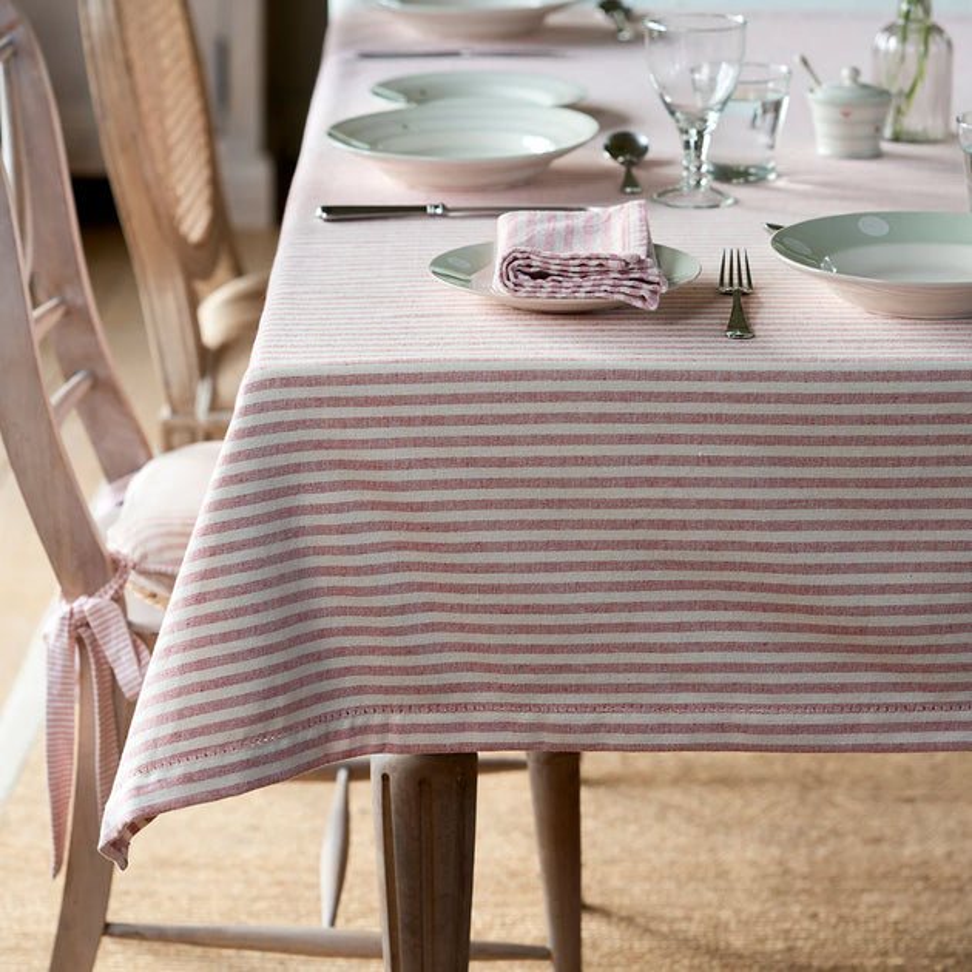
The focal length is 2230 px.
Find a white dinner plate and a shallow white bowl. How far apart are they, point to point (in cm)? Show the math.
White dinner plate: pixel (482, 276), depth: about 163.4 cm
Shallow white bowl: pixel (463, 142), depth: about 201.4 cm
Difference across the image: about 15.8 cm
Depth difference = 201.4 - 163.4 = 38.0 cm
Distance = sqrt(difference across the image^2 + depth difference^2) = sqrt(15.8^2 + 38.0^2) = 41.2 cm
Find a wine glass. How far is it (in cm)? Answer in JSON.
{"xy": [695, 91], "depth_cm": 183.5}
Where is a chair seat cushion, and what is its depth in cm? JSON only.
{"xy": [161, 519], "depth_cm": 193.0}
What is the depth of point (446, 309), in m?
1.594
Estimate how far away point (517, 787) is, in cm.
239.6
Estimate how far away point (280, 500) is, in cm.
150.4
